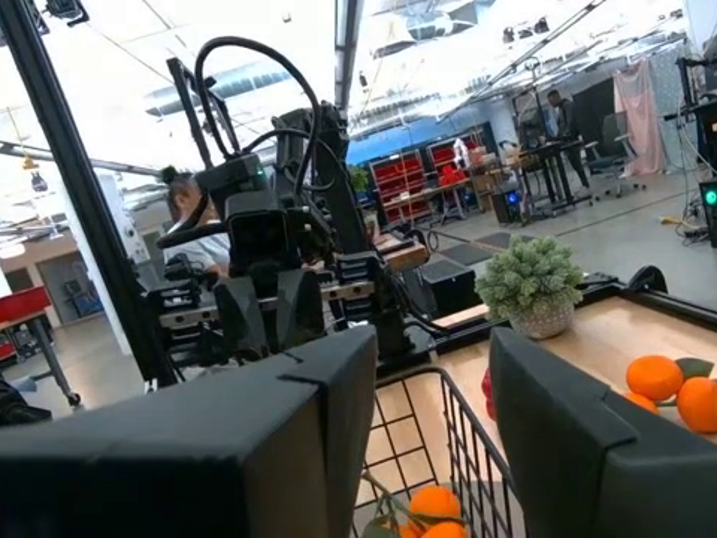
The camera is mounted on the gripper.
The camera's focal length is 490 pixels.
what depth is the surface at (79,215) at -> 763 mm.
Which one's nearer, the surface at (681,441) or the surface at (60,145)? -> The surface at (681,441).
Which is the more distant of the surface at (418,123) and the surface at (525,486)? -> The surface at (418,123).
the depth at the surface at (526,163)? -> 5373 mm.
What is the depth value of the surface at (17,187)? -> 4654 mm.
